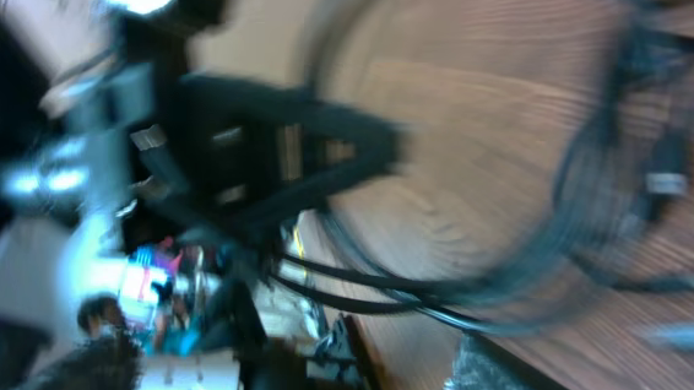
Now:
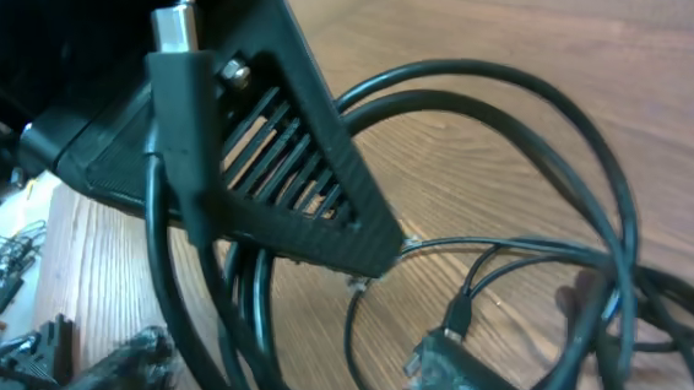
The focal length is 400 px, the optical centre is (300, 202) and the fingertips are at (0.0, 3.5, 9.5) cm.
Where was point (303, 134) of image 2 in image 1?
[296, 128]
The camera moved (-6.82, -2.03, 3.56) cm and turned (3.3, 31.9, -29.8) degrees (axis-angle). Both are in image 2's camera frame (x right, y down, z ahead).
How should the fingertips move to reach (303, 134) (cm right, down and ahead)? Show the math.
Same point in image 1: (296, 128)
Lens distortion: small
Corrected for the turn = (296, 128) rotated by (-3.3, -31.9, 29.8) degrees = (100, 88)
Disparity in x = 100 − 303 = -203 px
Pixels from centre = 100 − 300 = -200 px
Depth = (focal length × move right − pixels from centre × move ahead) / disparity = (400 × (-6.82) − (-200) × 3.56) / (-203) = (-2728 − (-712)) / (-203) = -2016 / (-203) = 9.9 cm
Right of the camera = (x − centre x) × depth / focal length = (303 − 300) × 9.9 / 400 = 0.1 cm
Down from the camera = (y − centre y) × depth / focal length = (134 − 202) × 9.9 / 400 = -1.7 cm
Offset = (right, down, depth) − fingertips = (0.1, -1.7, 9.9) − (0.0, 3.5, 9.5) = (0.1, -5.2, 0.4) cm
Between the fingers? no
